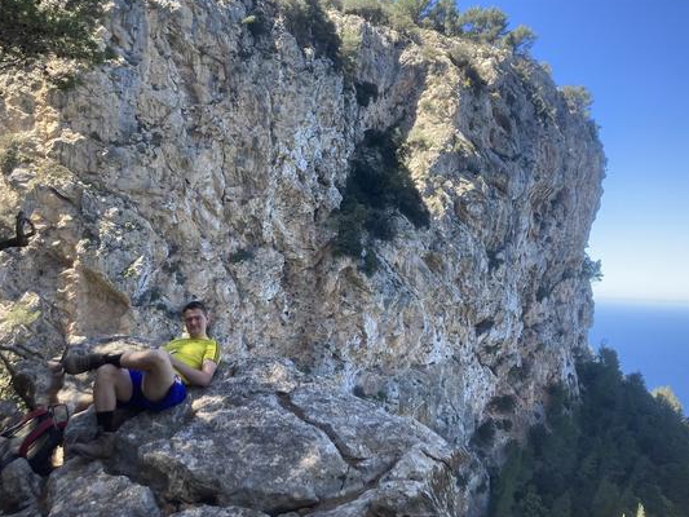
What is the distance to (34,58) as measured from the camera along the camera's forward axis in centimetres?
697

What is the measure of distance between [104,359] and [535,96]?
42072mm

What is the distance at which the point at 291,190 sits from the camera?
907 inches

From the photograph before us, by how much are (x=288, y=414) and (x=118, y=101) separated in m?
16.2

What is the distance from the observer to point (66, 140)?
16054 millimetres

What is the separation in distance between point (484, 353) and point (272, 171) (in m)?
20.4

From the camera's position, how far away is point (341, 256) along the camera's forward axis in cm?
2382

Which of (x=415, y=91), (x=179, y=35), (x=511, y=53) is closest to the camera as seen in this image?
(x=179, y=35)

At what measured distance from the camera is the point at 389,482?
4.16 metres

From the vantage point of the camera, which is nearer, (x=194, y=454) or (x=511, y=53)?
(x=194, y=454)

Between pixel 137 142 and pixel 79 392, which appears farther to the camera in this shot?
pixel 137 142

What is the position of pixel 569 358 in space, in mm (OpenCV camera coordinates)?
(22880, 10166, 46070)

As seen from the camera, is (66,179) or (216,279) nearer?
(66,179)

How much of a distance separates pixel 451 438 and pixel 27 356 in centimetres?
2497

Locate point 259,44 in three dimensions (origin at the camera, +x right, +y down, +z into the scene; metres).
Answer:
(-4.15, -10.44, 22.12)

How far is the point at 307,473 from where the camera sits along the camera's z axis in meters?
4.22

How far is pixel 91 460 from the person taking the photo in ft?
14.7

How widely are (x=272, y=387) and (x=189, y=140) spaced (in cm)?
1630

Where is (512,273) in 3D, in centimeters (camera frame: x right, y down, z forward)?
(1280, 112, 3447)

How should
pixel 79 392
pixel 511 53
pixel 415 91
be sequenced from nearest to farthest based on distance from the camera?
pixel 79 392
pixel 415 91
pixel 511 53

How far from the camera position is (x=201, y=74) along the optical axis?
65.6 feet

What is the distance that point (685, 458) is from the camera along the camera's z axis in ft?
130

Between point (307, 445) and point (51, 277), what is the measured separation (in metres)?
14.5
